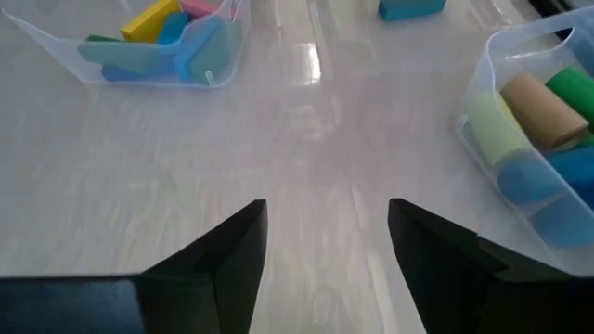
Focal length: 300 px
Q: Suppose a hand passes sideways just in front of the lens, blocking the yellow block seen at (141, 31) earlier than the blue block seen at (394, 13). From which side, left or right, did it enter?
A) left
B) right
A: A) left
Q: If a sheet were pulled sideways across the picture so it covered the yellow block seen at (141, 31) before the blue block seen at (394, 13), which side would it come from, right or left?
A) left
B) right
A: A) left
